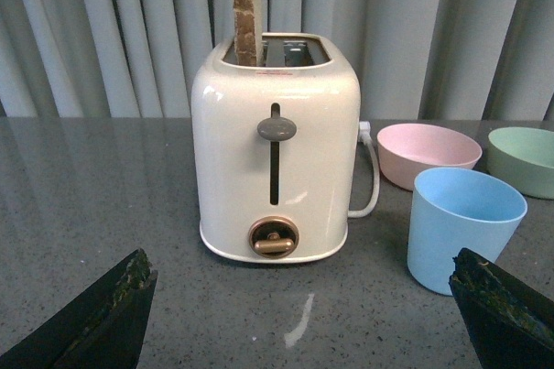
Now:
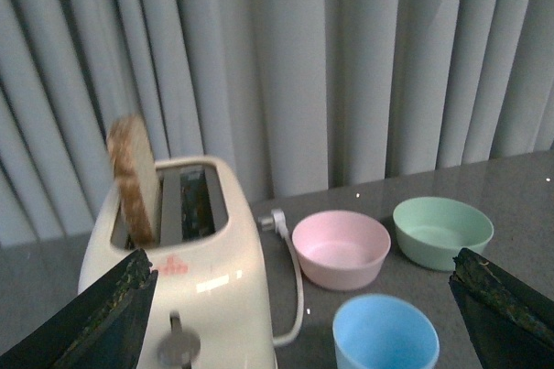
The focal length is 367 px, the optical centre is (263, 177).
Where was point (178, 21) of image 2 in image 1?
out of view
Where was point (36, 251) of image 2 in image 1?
[139, 123]
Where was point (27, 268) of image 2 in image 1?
[131, 133]
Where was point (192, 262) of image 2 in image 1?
[296, 73]
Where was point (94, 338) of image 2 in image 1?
on the gripper
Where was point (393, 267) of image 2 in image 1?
hidden
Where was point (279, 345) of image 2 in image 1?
[350, 217]
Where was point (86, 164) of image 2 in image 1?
[193, 49]
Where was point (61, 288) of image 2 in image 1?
[157, 150]
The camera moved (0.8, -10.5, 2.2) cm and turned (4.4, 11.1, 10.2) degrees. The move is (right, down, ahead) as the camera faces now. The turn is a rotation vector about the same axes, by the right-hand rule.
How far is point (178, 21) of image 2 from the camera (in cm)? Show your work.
Same point in image 1: out of view, so can't triangulate
Depth: about 46.1 cm
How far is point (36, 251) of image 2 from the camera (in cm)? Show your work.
Same point in image 1: (139, 123)
Lens distortion: small
Corrected for the turn = (139, 123) rotated by (-4.4, -11.1, -10.2) degrees = (49, 179)
Shift in y = 179 - 251 = -72 px
Pixels from centre = 179 - 177 = 2 px
Depth = (focal length * move down - pixels from centre * move ahead) / shift = (367 * (-10.5) - 2 * 2.2) / (-72) = (-3853.5 - 4.4) / (-72) = -3857.9 / (-72) = 53.6 cm
